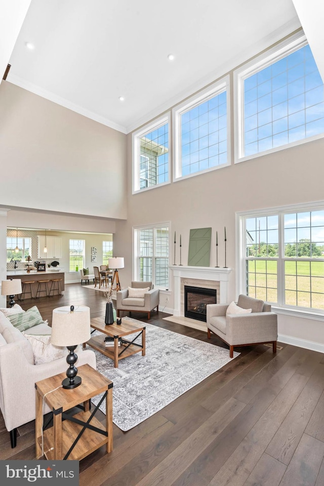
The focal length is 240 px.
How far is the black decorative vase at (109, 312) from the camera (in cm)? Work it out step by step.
Endpoints: (109, 302), (109, 325)
Physical span ≈ 37.7 cm
Span in the image = 325 − 302 = 23 px
Depth = focal length × physical span / span in the image = 240 × 37.7 / 23 = 393.4 cm
